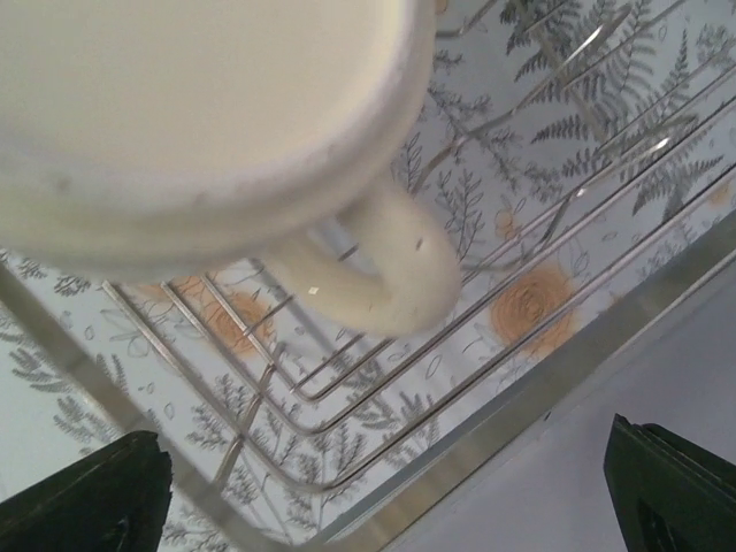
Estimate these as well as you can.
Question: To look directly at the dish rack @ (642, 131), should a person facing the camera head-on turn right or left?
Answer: left

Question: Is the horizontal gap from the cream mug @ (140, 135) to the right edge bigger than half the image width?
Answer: yes

